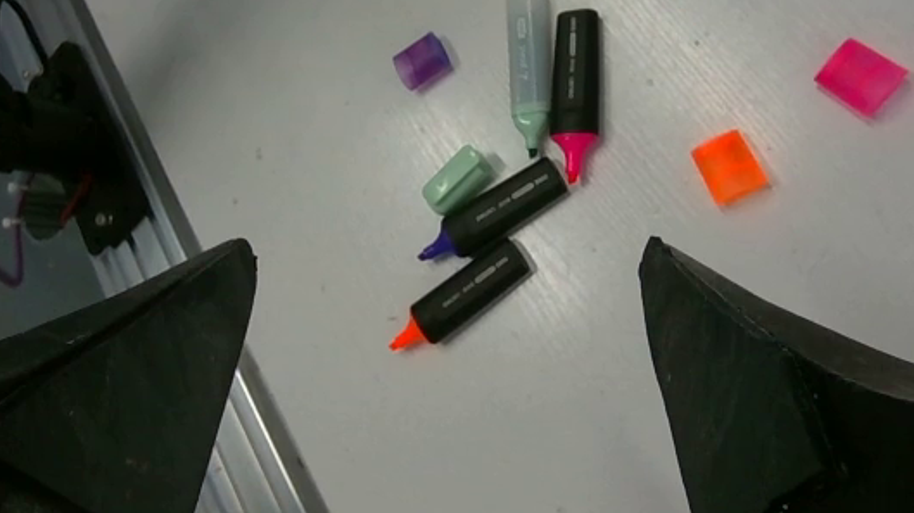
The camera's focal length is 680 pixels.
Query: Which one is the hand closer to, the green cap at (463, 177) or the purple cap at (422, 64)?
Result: Measured against the green cap at (463, 177) and the purple cap at (422, 64), the gripper tips sit closer to the green cap.
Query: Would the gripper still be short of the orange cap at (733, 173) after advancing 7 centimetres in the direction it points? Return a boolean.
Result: true
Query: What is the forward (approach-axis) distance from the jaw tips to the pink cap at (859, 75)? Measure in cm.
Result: Counting only the direction the gripper points, the pink cap at (859, 75) is ahead of the jaw tips by 16 centimetres.
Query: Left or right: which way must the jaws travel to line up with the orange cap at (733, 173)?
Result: Relative to my fingers, the orange cap at (733, 173) is on my right.
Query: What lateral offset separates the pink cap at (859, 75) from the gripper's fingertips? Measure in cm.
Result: To be in line with the pink cap at (859, 75), the fingertips should slide 19 centimetres to the right.
